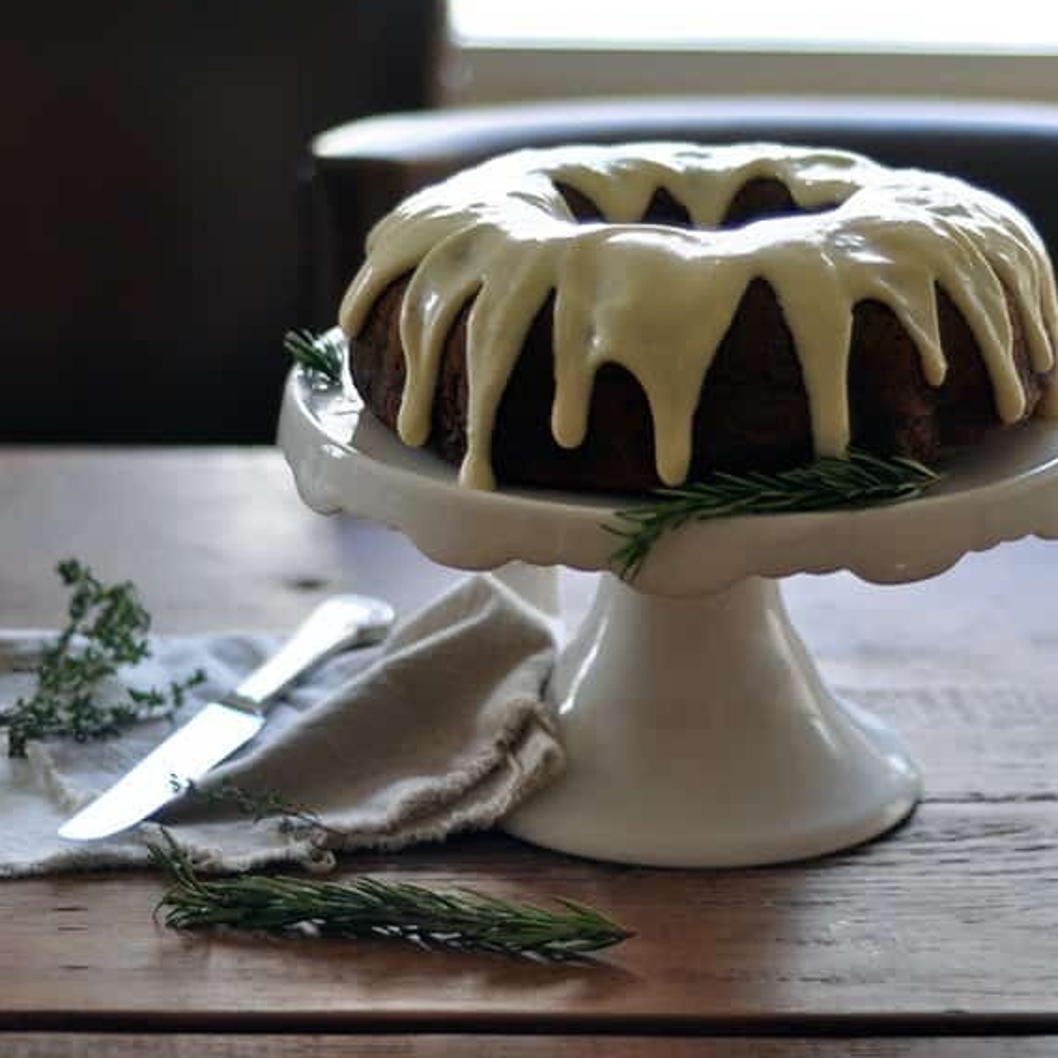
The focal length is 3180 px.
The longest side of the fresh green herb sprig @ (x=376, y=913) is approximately 5.9 inches.
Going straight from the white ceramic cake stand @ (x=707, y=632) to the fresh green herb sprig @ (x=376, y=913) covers 6.9 inches.
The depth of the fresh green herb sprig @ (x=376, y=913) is 40.3 inches.
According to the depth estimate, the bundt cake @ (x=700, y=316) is 40.2 inches from the camera.
